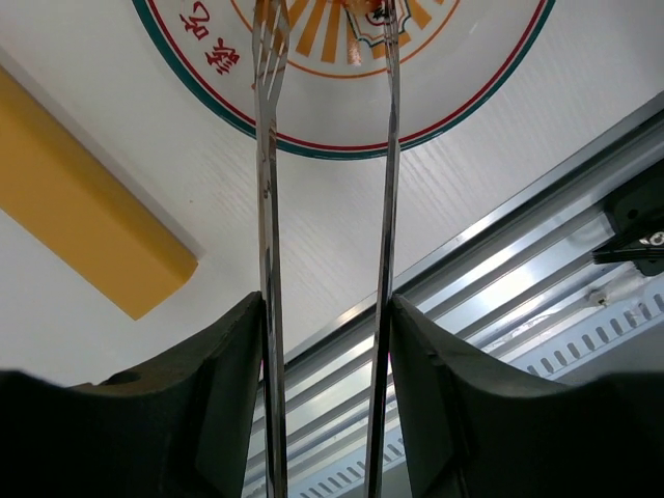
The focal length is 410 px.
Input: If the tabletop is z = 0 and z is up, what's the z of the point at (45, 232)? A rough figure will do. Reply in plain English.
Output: Its height is 1 in.
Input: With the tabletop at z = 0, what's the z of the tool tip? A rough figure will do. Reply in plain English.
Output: I'd estimate 4 in.
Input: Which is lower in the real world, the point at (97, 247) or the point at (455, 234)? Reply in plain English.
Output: It's the point at (455, 234).
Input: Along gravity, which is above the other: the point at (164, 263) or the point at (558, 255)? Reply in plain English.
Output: The point at (164, 263) is higher.
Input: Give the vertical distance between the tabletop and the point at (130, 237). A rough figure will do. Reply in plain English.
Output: Its height is 1 in.
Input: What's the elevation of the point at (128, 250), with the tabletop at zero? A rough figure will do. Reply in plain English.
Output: It's 1 in up.
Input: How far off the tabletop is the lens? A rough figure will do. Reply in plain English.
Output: The camera is at 9 in.
